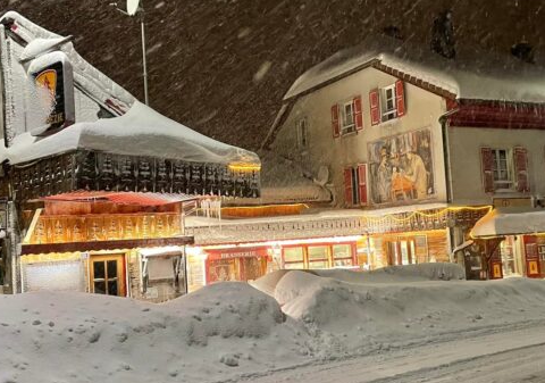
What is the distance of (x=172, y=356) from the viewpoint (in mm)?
10420

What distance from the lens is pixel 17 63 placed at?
20.3 m

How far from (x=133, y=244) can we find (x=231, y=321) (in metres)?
9.18

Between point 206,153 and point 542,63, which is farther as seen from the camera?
point 542,63

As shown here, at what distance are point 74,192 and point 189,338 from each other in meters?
8.16

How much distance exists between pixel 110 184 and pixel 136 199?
10.7 ft

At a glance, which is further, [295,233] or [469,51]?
[469,51]

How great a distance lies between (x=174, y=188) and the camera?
61.5 feet

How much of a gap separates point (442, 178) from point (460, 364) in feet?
53.8

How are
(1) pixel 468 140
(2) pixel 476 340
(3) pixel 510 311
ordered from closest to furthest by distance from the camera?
1. (2) pixel 476 340
2. (3) pixel 510 311
3. (1) pixel 468 140

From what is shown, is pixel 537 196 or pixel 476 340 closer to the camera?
pixel 476 340

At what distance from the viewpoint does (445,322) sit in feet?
48.0

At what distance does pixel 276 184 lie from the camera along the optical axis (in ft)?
101

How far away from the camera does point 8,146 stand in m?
19.5

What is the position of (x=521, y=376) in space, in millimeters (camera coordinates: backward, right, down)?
(-9357, 3259, 2420)

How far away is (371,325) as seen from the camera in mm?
13488

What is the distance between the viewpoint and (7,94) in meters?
19.9

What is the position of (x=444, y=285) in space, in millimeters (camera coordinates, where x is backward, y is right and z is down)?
(-16641, 3978, 2179)

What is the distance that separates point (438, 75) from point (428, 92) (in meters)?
0.86

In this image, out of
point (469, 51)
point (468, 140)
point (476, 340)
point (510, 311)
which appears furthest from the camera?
point (469, 51)

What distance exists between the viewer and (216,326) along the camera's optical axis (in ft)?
37.9

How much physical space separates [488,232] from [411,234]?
11.8ft

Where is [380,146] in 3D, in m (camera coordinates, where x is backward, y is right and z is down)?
(-29.43, 4.41, -1.84)
